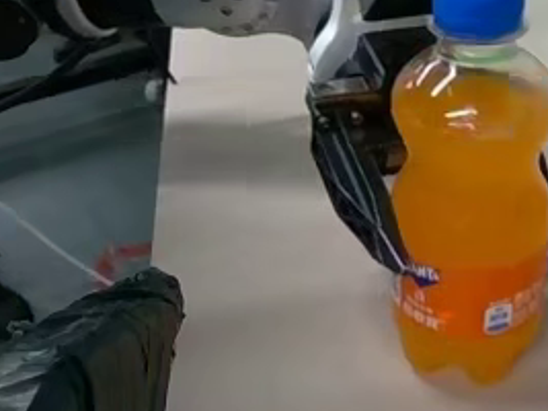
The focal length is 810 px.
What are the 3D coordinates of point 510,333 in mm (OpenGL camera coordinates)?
(82, -45, -272)

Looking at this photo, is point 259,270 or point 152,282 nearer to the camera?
point 152,282

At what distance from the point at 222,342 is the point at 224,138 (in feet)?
0.545

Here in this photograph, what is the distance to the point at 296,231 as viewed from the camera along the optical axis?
38.5cm

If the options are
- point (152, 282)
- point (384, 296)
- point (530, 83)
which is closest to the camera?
point (152, 282)

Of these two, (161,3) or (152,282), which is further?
(161,3)

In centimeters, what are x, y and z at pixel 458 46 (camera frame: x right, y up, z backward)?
(5.6, 4.8, -24.1)

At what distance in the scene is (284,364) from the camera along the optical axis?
313mm

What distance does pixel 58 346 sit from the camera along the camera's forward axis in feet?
0.261

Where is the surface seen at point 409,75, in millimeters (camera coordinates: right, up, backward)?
(44, 42, -261)

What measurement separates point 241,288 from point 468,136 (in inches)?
5.74

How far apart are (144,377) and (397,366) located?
0.225m

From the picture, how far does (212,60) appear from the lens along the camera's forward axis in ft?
1.818

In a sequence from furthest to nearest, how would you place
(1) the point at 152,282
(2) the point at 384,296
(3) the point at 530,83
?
(2) the point at 384,296
(3) the point at 530,83
(1) the point at 152,282

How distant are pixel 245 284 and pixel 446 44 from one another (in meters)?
0.155

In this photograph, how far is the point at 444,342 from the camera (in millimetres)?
278

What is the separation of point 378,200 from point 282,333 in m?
0.079

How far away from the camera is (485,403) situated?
11.08 inches

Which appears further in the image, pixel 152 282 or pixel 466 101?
pixel 466 101

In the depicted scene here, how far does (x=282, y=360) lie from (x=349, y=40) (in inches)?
5.02

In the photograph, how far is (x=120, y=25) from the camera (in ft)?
1.403

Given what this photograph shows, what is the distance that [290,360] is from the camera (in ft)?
1.033

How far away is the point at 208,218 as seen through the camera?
0.405 m
